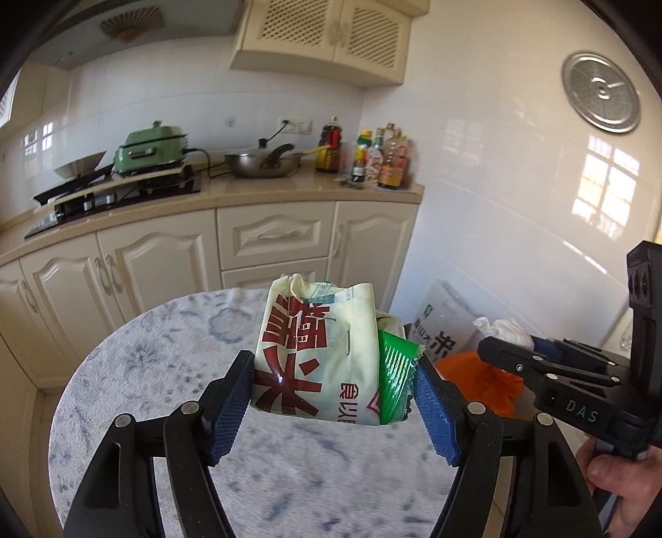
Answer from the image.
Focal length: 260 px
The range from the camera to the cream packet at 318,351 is ninety-eight millimetres.
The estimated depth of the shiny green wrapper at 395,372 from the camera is ninety-three millimetres.
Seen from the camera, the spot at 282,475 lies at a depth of one hundred ninety-one millimetres.
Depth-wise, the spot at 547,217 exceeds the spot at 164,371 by two hundred seventy-two millimetres.
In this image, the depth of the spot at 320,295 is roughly one hundred eighteen millimetres.
